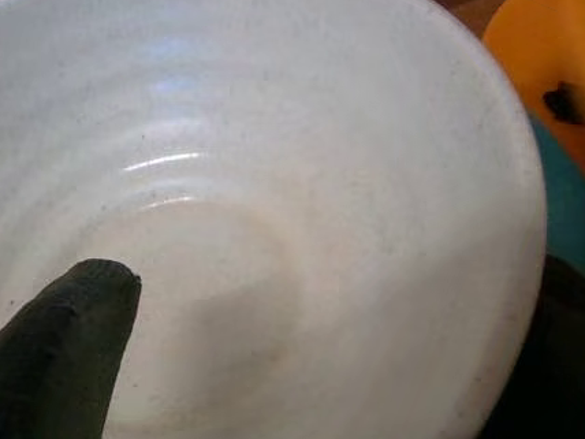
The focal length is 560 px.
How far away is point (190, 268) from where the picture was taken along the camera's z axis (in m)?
0.14

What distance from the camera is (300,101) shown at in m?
0.14

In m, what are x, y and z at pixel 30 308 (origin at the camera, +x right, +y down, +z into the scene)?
(-0.037, 0.013, 0.076)

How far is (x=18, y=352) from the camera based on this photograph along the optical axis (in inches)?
2.59

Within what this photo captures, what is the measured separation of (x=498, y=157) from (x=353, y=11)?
0.06 m

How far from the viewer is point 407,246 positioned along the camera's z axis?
112 millimetres

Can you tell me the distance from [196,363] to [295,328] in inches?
0.96

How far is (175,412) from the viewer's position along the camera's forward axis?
11.9cm

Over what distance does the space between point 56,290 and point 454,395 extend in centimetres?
5.8

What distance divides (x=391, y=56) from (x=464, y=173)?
0.111ft

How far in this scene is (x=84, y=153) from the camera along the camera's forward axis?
0.16 meters

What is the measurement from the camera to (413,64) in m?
0.11

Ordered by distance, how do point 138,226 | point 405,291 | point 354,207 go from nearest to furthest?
1. point 405,291
2. point 354,207
3. point 138,226

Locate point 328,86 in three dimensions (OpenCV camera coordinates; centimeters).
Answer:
(0.9, -3.2, 13.7)

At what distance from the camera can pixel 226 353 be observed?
0.13 m

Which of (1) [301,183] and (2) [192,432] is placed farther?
(1) [301,183]

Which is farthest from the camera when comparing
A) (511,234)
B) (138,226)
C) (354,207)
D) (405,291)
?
(138,226)

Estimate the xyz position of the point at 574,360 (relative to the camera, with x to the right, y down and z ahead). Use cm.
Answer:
(3.4, 1.7, 6.8)

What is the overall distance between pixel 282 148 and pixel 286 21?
32 mm

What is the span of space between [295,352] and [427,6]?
0.07 metres

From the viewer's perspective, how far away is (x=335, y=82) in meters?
0.14

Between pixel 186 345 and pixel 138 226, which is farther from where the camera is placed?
pixel 138 226
